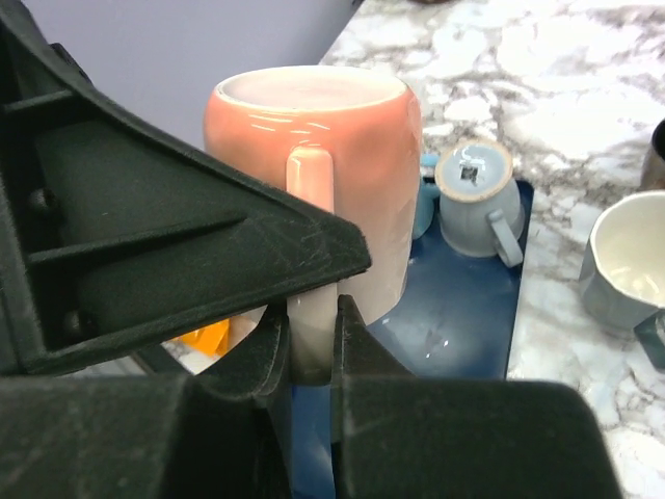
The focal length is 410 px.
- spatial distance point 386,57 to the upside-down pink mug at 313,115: 53.3 centimetres.
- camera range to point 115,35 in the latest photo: 44.3 centimetres.
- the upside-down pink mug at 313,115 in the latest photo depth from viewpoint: 12.2 centimetres.
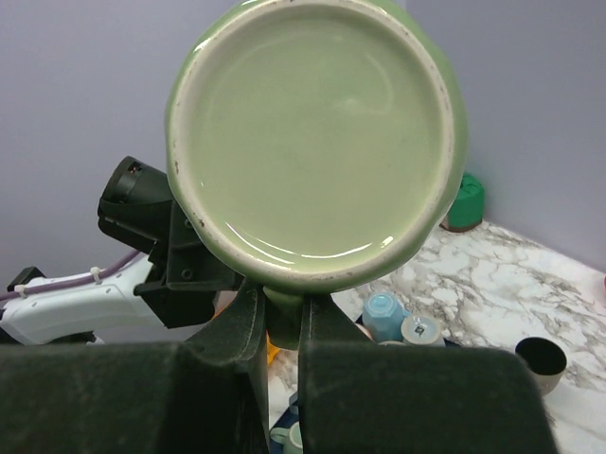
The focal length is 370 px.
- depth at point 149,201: 28.6 centimetres.
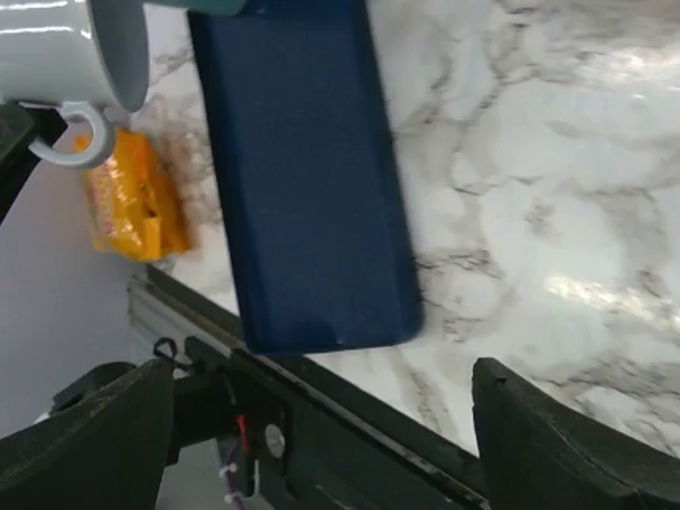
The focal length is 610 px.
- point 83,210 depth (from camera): 74.4 centimetres.
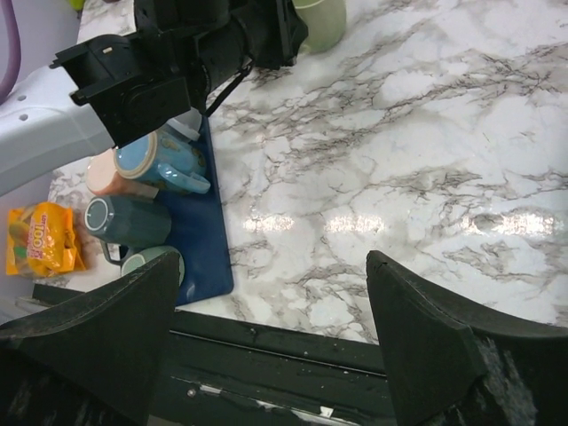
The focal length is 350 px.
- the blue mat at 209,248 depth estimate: 54.0 centimetres.
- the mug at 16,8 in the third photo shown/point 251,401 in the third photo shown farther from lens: Point 251,401 in the third photo shown.
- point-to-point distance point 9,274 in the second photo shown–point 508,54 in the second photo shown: 97.0 centimetres.
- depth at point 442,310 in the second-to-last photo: 35.1 centimetres.
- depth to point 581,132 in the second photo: 64.0 centimetres.
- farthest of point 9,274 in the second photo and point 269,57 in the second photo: Point 9,274 in the second photo.
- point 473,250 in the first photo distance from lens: 41.5 centimetres.
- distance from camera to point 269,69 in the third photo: 46.8 centimetres.
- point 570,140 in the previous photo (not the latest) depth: 27.6 centimetres.
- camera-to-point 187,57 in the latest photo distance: 29.3 centimetres.
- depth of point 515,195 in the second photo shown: 82.9 centimetres.
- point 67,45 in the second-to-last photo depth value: 25.9 centimetres.
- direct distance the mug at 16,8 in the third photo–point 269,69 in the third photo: 22.9 centimetres.
